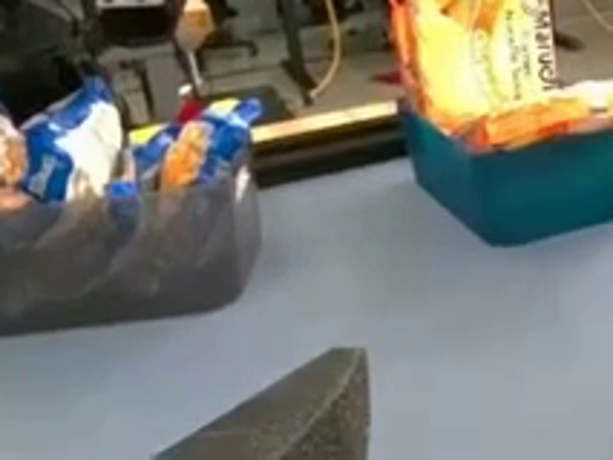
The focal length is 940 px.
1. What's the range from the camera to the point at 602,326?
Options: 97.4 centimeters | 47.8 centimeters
47.8 centimeters
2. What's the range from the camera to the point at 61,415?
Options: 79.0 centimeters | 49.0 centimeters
49.0 centimeters
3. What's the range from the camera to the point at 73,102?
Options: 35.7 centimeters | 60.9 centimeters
60.9 centimeters
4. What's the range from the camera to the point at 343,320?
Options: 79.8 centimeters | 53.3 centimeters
53.3 centimeters
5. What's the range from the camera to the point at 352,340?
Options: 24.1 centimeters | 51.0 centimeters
51.0 centimeters
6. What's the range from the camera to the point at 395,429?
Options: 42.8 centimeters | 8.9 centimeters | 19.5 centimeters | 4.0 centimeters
42.8 centimeters
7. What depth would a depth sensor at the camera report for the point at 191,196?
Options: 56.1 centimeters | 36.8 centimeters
56.1 centimeters
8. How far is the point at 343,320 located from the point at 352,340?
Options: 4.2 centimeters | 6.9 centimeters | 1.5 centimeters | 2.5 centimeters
2.5 centimeters
